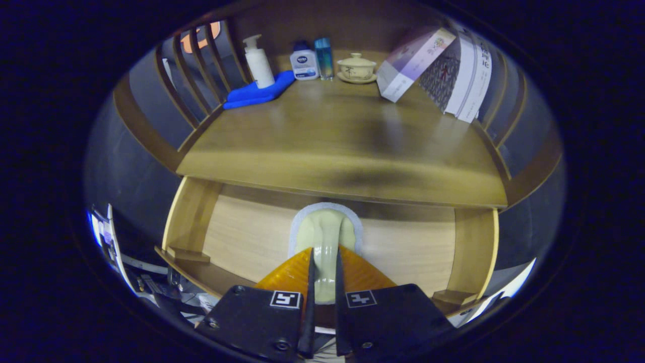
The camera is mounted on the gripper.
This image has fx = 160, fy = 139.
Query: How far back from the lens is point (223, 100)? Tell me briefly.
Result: The z-distance from the camera to point (223, 100) is 27 centimetres.
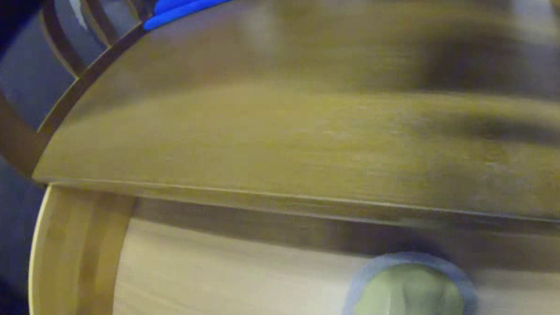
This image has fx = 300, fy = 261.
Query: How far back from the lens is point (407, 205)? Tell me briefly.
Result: The z-distance from the camera to point (407, 205) is 6 centimetres.
